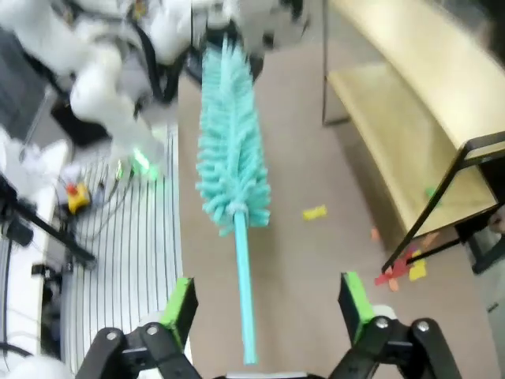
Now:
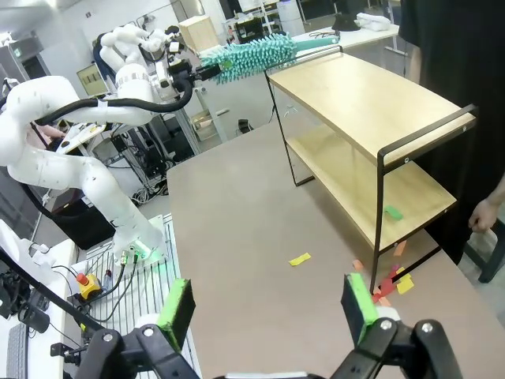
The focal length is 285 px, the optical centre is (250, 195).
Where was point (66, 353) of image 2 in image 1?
[47, 273]
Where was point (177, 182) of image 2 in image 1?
[189, 98]
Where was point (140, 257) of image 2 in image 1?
[137, 172]
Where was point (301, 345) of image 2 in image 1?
[298, 310]
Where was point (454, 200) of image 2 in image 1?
[495, 202]
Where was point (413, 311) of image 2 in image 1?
[420, 301]
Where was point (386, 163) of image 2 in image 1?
[466, 158]
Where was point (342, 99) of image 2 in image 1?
[416, 55]
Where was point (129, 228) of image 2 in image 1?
[128, 139]
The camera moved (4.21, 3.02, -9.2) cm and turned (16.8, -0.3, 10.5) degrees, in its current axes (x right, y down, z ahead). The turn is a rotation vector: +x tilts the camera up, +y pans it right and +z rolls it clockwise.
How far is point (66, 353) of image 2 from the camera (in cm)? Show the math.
Match in image 1: (47, 273)
Lens distortion: too large to triangulate
Depth ≈ 66.1 cm
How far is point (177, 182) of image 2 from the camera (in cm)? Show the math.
Match in image 1: (189, 98)
Lens distortion: too large to triangulate
Depth ≈ 103.3 cm
